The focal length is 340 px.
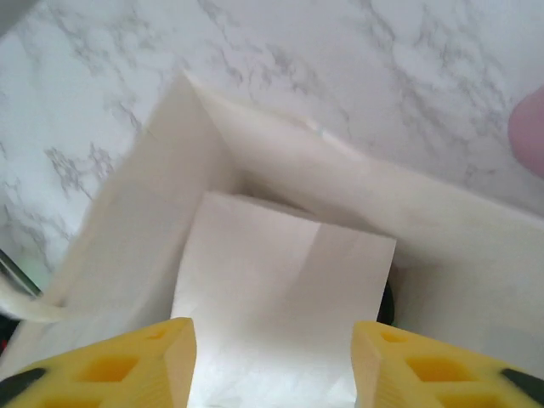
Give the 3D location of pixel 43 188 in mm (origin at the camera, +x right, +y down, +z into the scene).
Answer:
(-260, -21, 379)

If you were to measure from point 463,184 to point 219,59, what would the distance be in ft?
0.991

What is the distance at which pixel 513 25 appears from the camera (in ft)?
1.213

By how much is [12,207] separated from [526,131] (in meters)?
0.548

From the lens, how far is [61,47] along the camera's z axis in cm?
41.4

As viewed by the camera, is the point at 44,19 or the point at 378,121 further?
the point at 44,19

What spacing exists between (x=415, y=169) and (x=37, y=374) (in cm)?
35.1

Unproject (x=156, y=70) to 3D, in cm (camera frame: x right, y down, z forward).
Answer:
(-13.7, -16.1, 39.7)

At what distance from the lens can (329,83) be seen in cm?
37.5

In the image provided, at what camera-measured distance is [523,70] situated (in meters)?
0.358

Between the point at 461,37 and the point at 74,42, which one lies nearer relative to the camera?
the point at 461,37

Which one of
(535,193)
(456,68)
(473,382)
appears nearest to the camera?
(473,382)

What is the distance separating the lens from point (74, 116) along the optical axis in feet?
1.291

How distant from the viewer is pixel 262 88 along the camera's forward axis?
38.0 cm

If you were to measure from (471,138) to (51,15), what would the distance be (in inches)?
20.71

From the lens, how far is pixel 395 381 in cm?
6.2

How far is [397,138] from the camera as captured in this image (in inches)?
14.01
